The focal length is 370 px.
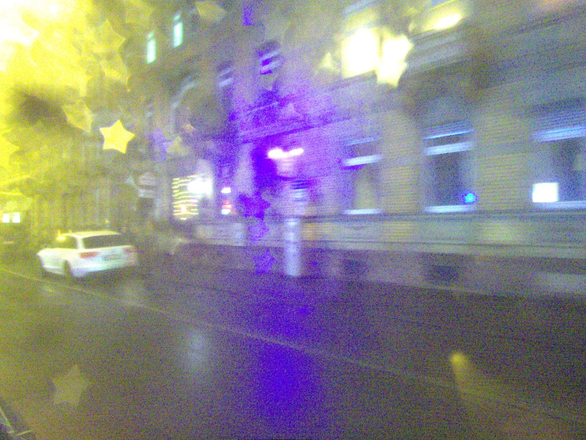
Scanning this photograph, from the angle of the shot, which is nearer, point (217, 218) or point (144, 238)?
point (217, 218)

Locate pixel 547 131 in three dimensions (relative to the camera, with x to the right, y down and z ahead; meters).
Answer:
(5.02, -1.70, 7.32)

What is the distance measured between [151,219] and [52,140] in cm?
1470

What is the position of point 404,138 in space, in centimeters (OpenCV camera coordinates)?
(271, -192, 894)

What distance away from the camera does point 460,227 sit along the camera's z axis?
817 cm

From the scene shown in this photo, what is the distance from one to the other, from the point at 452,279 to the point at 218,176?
9024 millimetres

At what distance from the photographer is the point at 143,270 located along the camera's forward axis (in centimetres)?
1279

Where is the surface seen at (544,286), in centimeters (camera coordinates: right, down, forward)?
(473, 122, 699)

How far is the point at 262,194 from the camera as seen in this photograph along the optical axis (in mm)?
12570

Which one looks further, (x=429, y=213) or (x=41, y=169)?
(x=41, y=169)

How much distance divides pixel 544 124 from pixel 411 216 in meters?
3.11

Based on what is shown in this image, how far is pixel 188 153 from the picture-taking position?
1306 centimetres

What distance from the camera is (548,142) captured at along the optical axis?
291 inches

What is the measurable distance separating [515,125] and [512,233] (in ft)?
6.93

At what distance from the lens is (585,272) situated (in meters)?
6.60

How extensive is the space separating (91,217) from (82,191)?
2.27 m

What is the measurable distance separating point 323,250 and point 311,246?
44cm

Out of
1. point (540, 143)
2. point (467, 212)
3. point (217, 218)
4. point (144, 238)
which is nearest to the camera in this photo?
point (540, 143)

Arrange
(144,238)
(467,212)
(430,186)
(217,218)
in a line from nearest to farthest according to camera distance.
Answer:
(467,212) < (430,186) < (217,218) < (144,238)

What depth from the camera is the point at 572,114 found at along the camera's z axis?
708cm

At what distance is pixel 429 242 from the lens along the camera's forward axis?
8.52 meters

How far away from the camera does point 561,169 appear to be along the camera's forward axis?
7.47 m

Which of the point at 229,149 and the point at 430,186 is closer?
the point at 430,186
